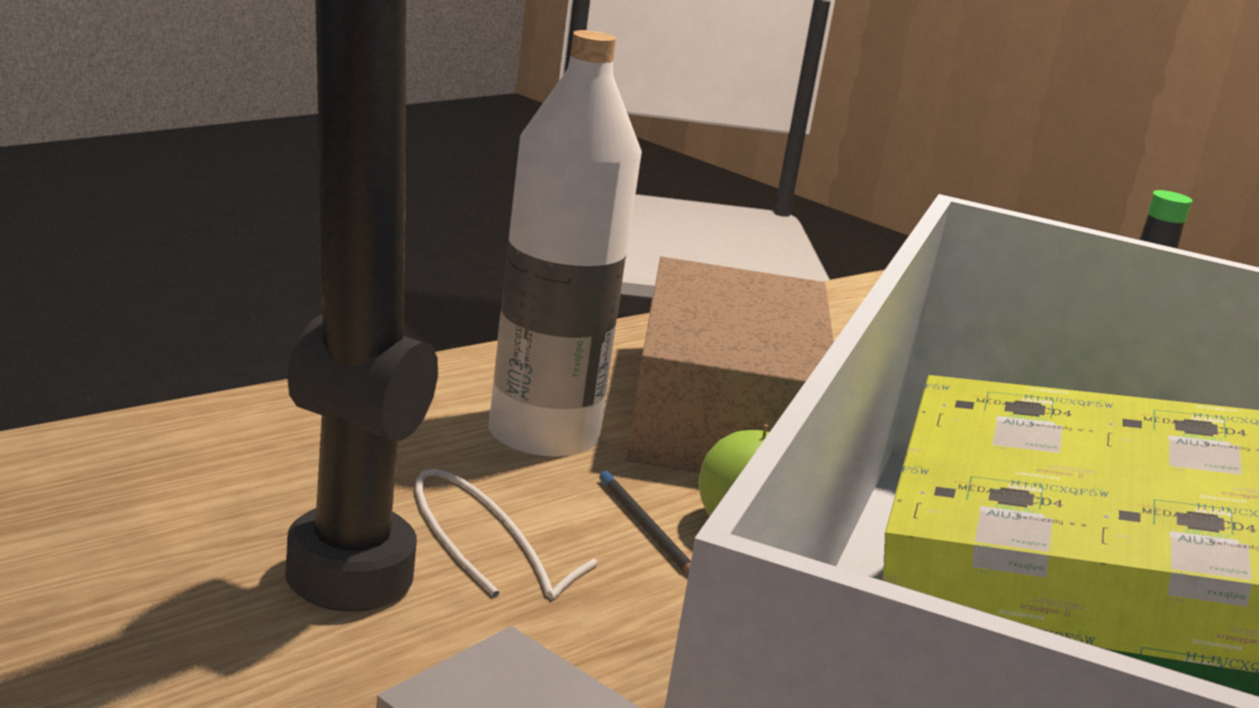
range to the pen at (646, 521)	99 cm.
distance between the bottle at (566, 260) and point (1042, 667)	56 cm.
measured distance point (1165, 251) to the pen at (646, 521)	42 cm.
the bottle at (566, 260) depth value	101 cm.
